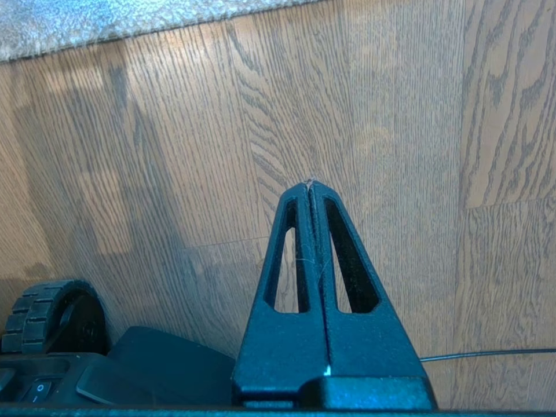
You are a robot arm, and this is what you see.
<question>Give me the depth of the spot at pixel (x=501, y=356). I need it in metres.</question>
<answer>0.578 m</answer>
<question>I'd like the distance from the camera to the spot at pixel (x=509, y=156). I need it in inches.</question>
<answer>17.7 in</answer>
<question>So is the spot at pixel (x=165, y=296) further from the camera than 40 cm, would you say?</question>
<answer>Yes</answer>
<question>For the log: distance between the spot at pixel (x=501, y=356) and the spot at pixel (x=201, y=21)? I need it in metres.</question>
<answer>0.638 m</answer>
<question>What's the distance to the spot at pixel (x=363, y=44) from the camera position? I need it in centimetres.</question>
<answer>40.5 cm</answer>
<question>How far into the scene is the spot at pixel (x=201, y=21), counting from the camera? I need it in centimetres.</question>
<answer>39.8 cm</answer>
